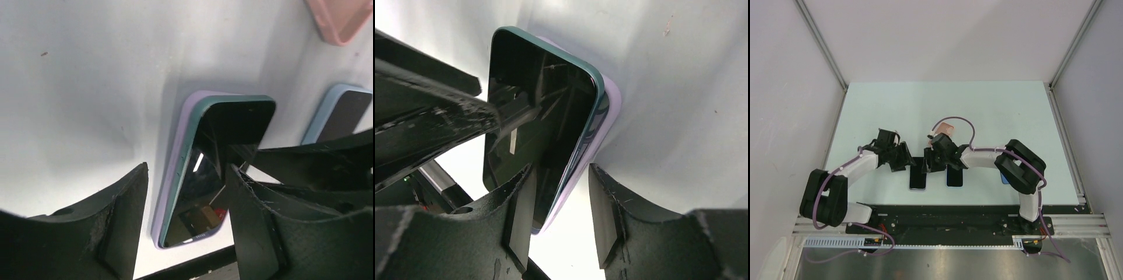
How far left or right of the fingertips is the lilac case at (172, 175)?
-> Left 10 mm
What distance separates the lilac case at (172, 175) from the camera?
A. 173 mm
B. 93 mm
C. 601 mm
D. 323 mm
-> A
